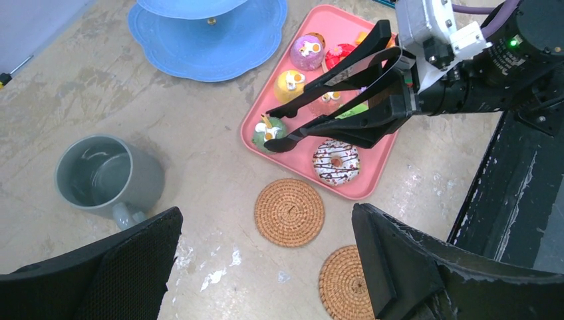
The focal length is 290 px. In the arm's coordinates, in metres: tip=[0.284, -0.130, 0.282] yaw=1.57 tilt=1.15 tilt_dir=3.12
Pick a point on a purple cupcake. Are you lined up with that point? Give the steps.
Purple cupcake: at (306, 51)
Going straight down, the gripper lands at: (273, 239)
Gap right in the picture: about 0.048 m
Gap up in the picture: about 0.282 m
Picture right, in the arm's axes = (cos(yaw), sin(yaw)) = (cos(1.57), sin(1.57)) = (0.001, 1.000)
Picture up, in the arm's axes = (-sin(yaw), cos(yaw)) = (-1.000, 0.001)
Move = gap right * picture right + gap up * picture up = 0.048 * (0.001, 1.000) + 0.282 * (-1.000, 0.001) = (-0.282, 0.048) m
Goal = tip + move = (0.284, -0.130) + (-0.282, 0.048) = (0.002, -0.082) m
Distance to move = sqrt((-0.282)^2 + 0.048^2) = 0.286 m
Lined up (within 0.02 m)? 0.286 >= 0.02, so no
